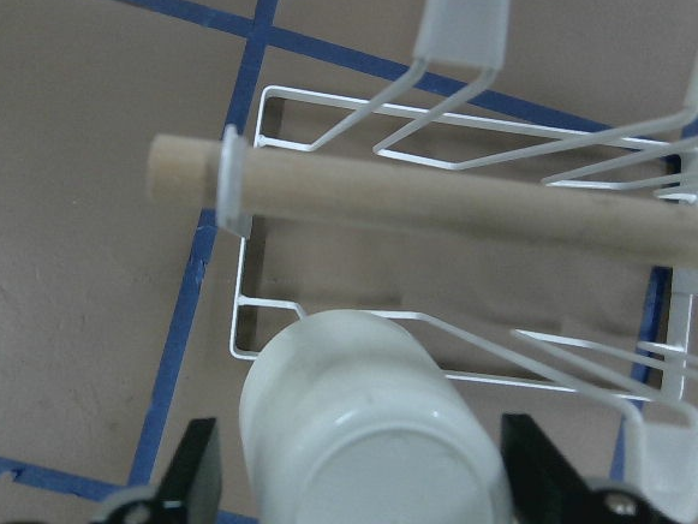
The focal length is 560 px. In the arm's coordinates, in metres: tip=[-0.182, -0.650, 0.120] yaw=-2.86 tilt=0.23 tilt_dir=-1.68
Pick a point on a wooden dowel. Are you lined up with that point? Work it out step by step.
Wooden dowel: at (447, 200)
Spot straight below the gripper: (357, 436)
Error right in the image: about 0.010 m
Error up in the image: about 0.059 m
Image right, in the arm's axes = (cos(yaw), sin(yaw)) = (cos(-2.86), sin(-2.86)) = (-0.961, -0.278)
Image up, in the arm's axes = (-sin(yaw), cos(yaw)) = (0.278, -0.961)
Move = error right * image right + error up * image up = 0.010 * (-0.961, -0.278) + 0.059 * (0.278, -0.961) = (0.007, -0.059) m
Goal = tip + move = (-0.182, -0.650) + (0.007, -0.059) = (-0.175, -0.709) m
Length of the move = sqrt(0.007^2 + (-0.059)^2) = 0.059 m
Lined up (within 0.02 m)? 0.059 >= 0.02, so no
